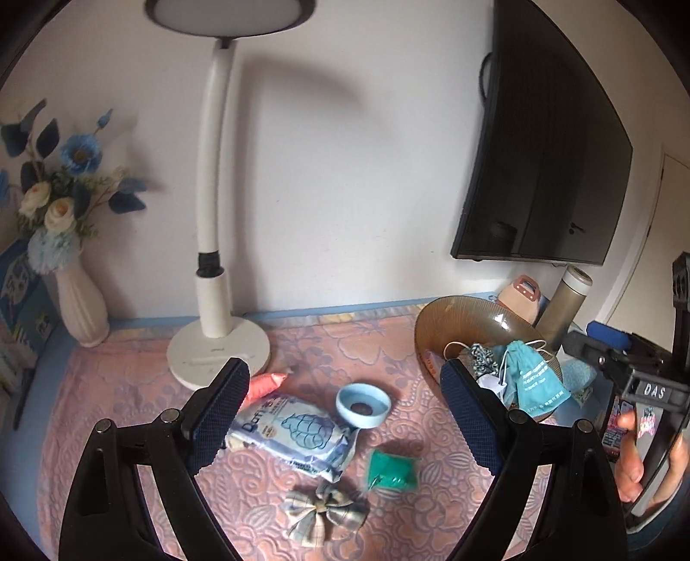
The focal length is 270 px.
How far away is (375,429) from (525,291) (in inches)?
19.22

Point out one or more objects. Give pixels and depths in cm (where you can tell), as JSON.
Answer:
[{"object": "light blue ring-shaped dish", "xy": [363, 406]}, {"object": "table", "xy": [129, 389], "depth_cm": 25.2}, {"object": "small green pouch", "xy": [392, 471], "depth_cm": 22.2}, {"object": "blue-and-white soft pack", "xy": [293, 436], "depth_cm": 23.6}, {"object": "plaid bow", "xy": [327, 510], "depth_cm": 18.9}, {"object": "white lamp", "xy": [211, 259], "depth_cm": 31.7}]

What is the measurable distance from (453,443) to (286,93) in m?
0.505

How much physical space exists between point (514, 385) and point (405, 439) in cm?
16.6

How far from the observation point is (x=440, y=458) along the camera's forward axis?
258 mm

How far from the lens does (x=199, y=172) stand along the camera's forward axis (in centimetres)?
25.8

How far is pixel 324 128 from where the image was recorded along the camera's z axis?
0.322 metres

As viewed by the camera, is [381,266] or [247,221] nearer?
[247,221]

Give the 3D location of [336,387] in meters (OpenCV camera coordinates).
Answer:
(-0.008, 0.133, 0.337)

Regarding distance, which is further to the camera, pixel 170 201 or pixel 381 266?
pixel 381 266

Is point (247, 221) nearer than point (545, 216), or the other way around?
point (247, 221)

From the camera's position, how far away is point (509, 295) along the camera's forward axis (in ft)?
1.826

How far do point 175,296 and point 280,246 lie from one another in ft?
0.673

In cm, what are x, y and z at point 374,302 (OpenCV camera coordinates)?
(6.5, 2.9, 53.2)

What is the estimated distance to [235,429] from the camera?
228 mm

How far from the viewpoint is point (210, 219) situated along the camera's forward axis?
11.46 inches

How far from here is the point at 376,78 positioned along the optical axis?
29.3 centimetres

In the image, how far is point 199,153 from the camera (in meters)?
0.248
